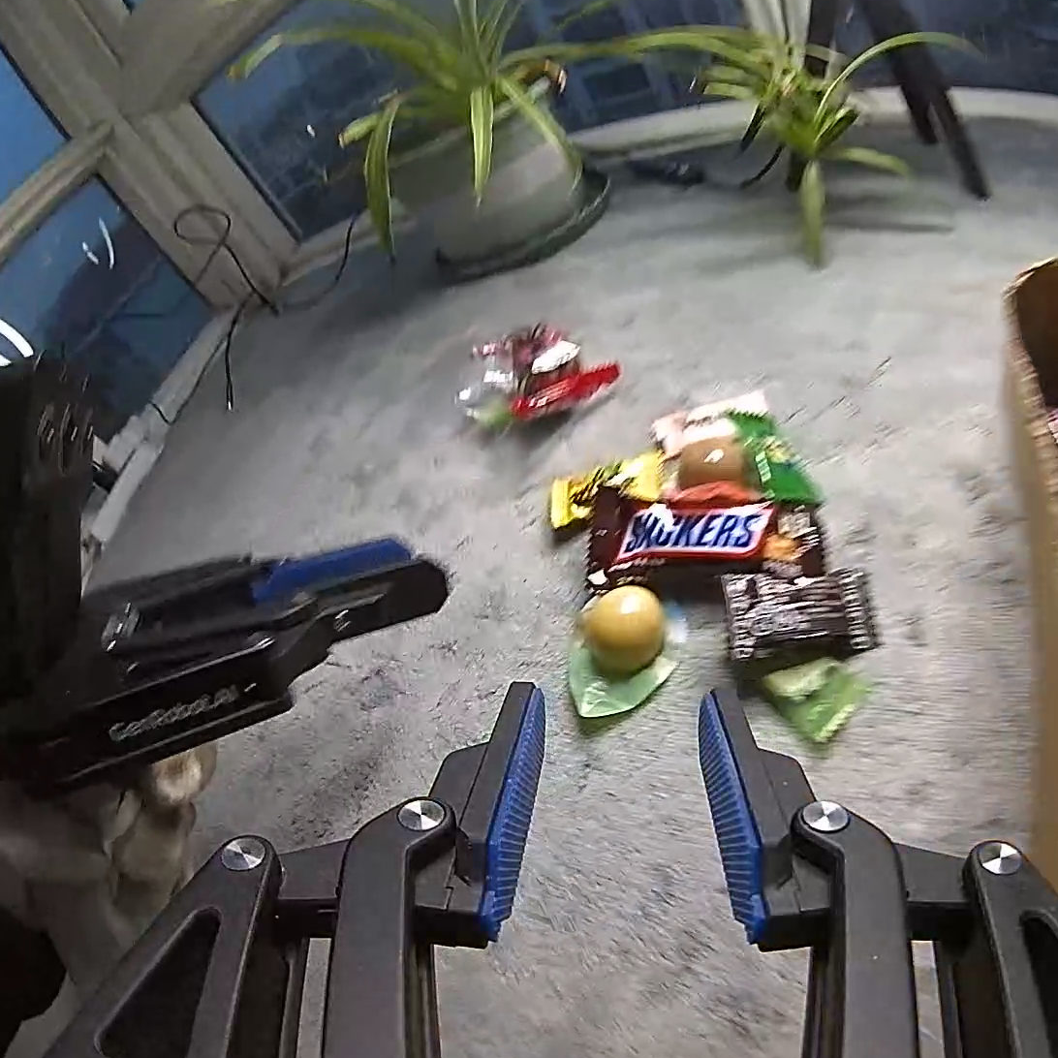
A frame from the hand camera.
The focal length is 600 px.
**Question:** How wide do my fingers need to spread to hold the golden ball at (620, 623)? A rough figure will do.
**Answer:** 0.03 metres

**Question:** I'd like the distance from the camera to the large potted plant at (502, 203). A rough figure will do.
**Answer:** 0.35 metres

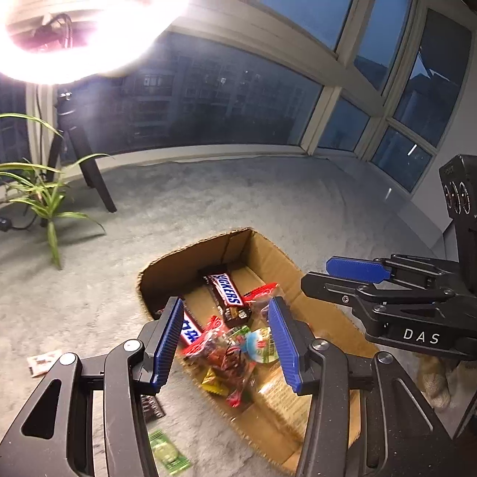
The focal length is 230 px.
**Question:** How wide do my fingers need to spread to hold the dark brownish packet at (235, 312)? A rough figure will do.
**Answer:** 0.03 metres

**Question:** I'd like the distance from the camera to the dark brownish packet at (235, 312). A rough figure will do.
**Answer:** 0.25 metres

